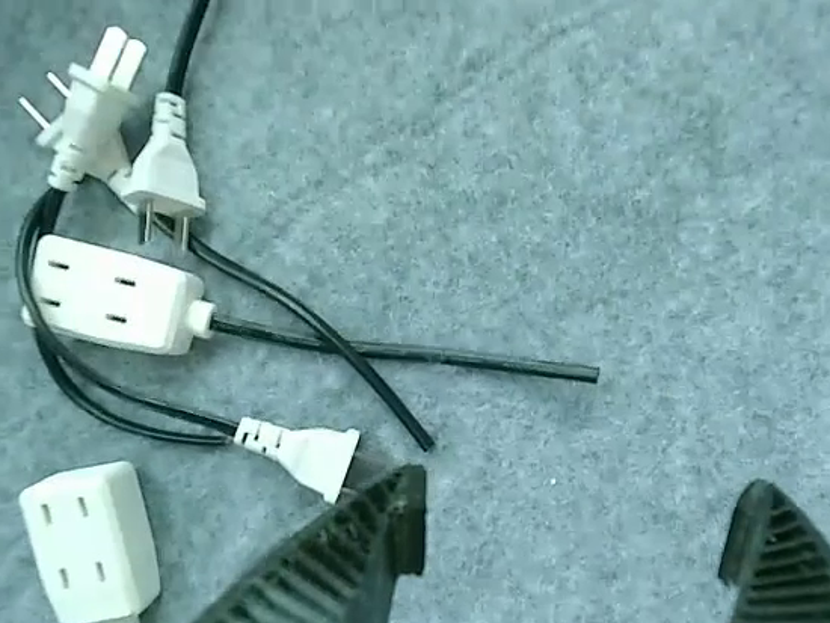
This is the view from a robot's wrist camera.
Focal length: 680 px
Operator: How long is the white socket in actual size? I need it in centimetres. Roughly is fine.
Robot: Somewhere around 6 cm.
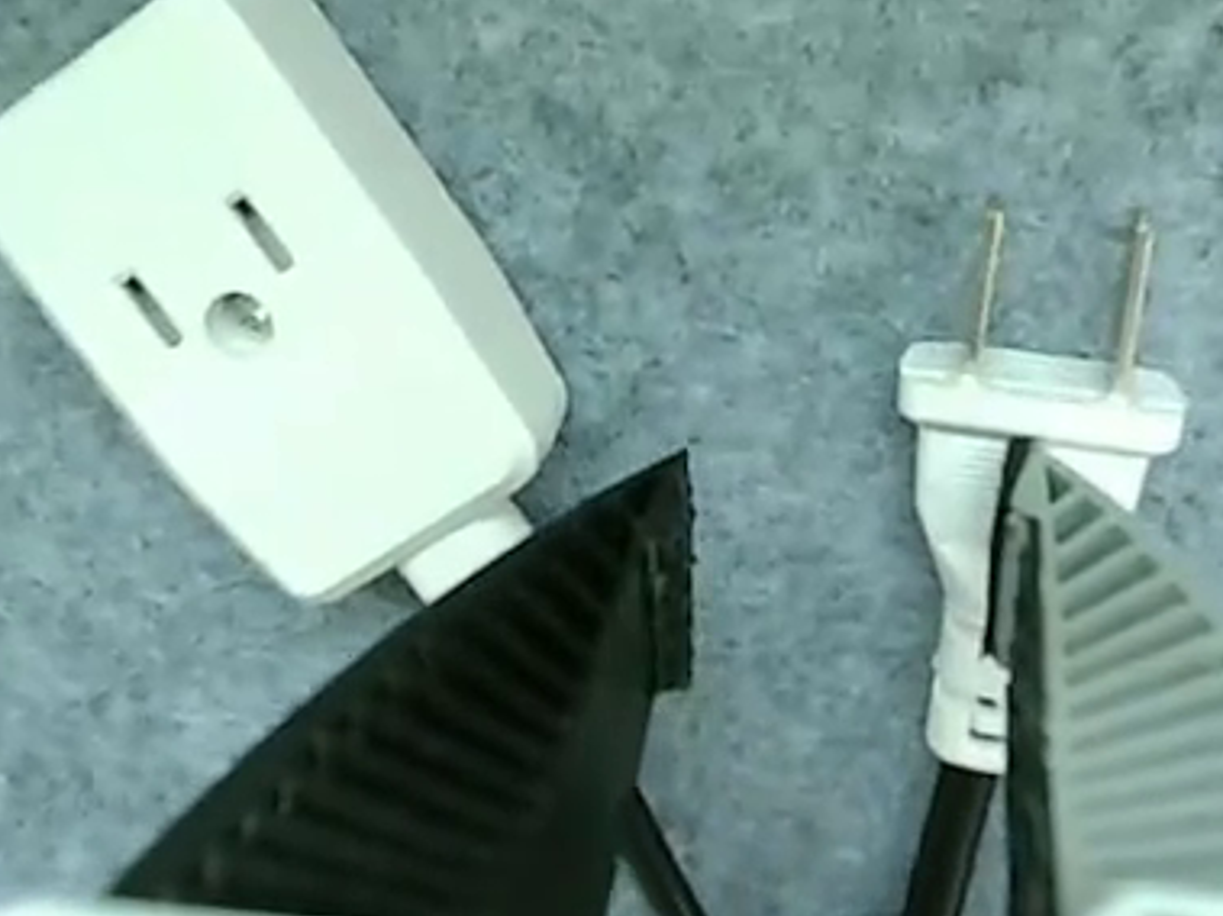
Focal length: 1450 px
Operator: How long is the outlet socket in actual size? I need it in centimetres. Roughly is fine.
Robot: Somewhere around 5 cm.
